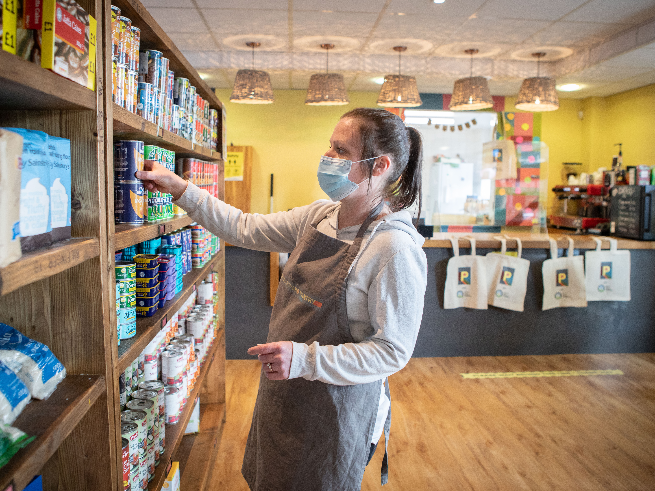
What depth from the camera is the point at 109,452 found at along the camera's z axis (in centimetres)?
101

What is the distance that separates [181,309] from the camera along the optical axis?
2222 mm

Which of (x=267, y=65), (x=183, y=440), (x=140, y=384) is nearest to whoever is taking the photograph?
(x=140, y=384)

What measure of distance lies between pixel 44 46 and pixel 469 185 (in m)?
6.30

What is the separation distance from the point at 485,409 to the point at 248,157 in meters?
4.64

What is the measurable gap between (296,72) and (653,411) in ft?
15.3

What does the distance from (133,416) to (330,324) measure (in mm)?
668

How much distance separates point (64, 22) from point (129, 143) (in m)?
0.49

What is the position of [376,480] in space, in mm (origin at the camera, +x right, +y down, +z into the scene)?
(241, 1179, 2390)

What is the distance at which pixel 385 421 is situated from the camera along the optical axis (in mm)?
1589

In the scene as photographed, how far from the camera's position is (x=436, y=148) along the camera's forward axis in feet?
21.7

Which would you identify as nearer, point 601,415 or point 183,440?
point 183,440

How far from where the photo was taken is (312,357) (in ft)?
3.89

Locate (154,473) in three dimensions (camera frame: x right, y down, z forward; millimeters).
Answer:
(-569, 747, 1537)

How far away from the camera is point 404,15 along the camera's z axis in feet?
13.7

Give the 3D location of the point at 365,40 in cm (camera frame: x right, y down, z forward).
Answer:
(38, -210, 489)

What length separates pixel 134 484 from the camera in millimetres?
1350

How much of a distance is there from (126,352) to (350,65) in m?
5.01

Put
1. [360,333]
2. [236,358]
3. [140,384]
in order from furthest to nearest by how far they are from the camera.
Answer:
1. [236,358]
2. [140,384]
3. [360,333]

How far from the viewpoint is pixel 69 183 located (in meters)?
0.92

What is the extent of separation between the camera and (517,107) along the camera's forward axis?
4877 millimetres

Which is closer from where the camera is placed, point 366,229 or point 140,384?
point 366,229

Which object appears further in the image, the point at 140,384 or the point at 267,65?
the point at 267,65
